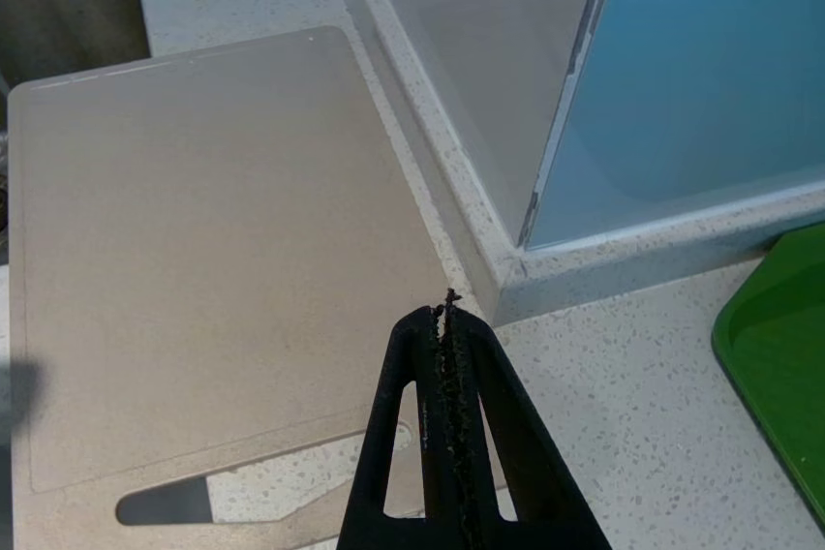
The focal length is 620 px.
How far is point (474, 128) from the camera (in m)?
0.334
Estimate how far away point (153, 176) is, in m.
0.405
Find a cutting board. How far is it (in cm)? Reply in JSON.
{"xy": [226, 259], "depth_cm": 37.4}
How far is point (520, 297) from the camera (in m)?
0.336
